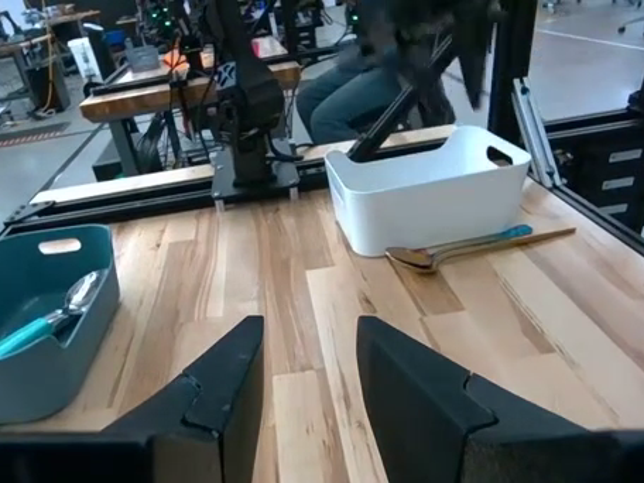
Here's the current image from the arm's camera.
Robot, how far are your fingertips from the white container at (425, 184)?
(A) 58 centimeters
(B) 25 centimeters
(C) 38 centimeters

C

The teal-handled spoon at (47, 324): still ahead of the fingertips after they advance 10 centimeters in the direction they face?
(A) No
(B) Yes

B

To grab the teal-handled spoon at (47, 324), do I steer left or right?
(A) right
(B) left

B

